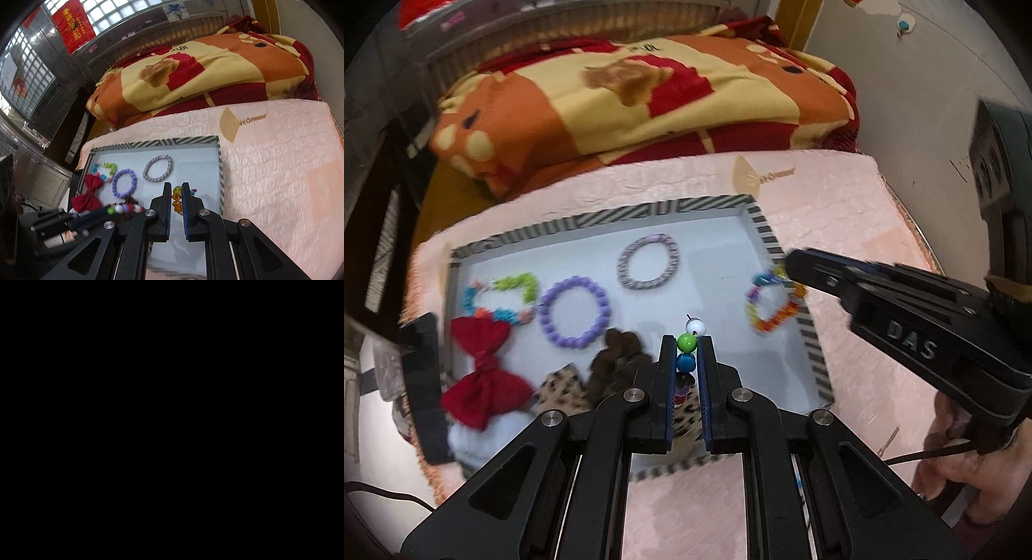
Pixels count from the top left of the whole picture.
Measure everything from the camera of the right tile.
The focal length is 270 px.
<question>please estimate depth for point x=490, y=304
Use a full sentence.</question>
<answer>The estimated depth of point x=490, y=304 from the camera is 211 millimetres.</answer>
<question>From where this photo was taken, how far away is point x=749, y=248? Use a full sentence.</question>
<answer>The z-distance from the camera to point x=749, y=248 is 276 millimetres.</answer>
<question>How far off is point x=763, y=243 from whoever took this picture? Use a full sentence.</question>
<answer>Looking through the camera, point x=763, y=243 is about 261 millimetres away.</answer>
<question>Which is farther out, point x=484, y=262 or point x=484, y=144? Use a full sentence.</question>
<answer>Of point x=484, y=262 and point x=484, y=144, the one farther from the camera is point x=484, y=262.</answer>
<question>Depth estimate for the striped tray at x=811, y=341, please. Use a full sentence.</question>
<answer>The distance from the camera to the striped tray at x=811, y=341 is 211 millimetres.</answer>
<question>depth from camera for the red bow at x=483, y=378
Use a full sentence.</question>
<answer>Seen from the camera, the red bow at x=483, y=378 lies at a depth of 159 millimetres.</answer>
